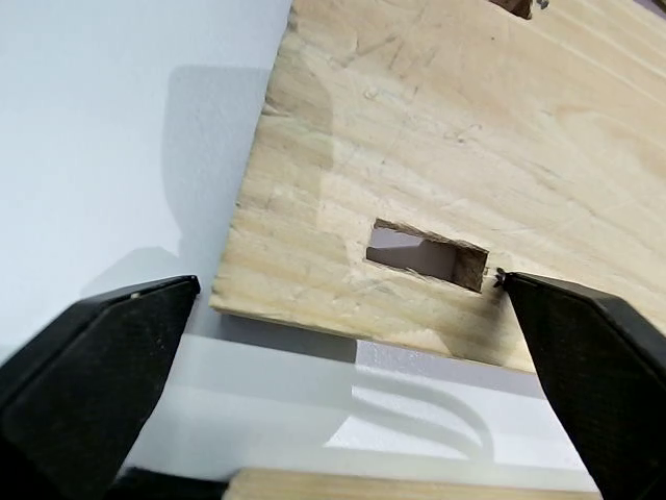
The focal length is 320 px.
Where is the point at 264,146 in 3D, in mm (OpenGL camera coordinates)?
(-23, 34, -90)

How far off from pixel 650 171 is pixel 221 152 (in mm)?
167

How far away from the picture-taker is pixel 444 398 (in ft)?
0.43

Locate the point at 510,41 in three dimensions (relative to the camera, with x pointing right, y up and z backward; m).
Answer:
(0.058, 0.080, -0.112)

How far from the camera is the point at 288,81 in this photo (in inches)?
3.67

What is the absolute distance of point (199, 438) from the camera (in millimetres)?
107

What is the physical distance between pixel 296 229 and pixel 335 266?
0.01 metres

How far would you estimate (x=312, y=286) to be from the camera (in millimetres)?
90

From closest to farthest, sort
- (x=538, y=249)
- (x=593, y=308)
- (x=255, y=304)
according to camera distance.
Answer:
1. (x=593, y=308)
2. (x=255, y=304)
3. (x=538, y=249)

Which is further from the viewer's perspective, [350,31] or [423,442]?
[423,442]

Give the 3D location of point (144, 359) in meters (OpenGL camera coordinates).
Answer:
(-0.048, -0.022, -0.075)

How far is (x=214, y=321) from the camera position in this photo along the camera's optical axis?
0.365ft

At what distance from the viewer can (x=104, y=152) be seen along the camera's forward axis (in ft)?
0.36

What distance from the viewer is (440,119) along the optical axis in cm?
10.4

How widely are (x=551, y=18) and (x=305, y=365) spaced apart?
16.0 centimetres

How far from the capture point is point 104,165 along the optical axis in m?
0.11

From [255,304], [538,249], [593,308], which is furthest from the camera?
[538,249]

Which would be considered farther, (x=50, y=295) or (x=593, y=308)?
(x=50, y=295)

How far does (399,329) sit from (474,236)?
0.130ft

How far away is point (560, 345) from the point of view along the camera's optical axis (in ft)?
0.25

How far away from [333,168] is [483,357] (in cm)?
7.5

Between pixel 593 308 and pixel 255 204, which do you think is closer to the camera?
pixel 593 308

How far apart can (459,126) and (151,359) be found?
0.371 feet
